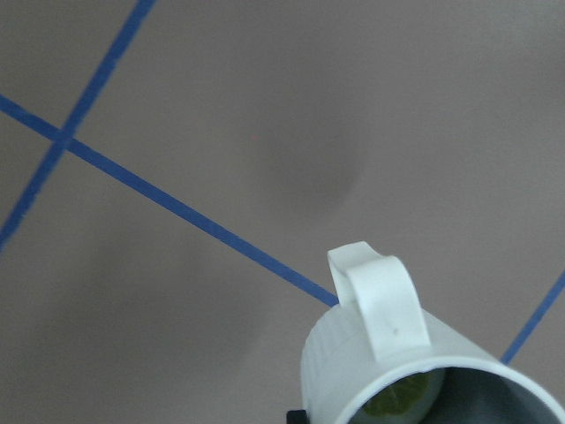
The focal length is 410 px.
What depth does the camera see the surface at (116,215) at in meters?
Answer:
0.300 metres.
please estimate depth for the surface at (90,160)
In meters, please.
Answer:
0.293 metres.
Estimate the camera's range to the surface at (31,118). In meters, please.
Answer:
0.284 metres.
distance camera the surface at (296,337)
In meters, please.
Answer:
0.330 metres.
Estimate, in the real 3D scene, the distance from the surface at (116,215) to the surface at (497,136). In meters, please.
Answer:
0.294 metres.
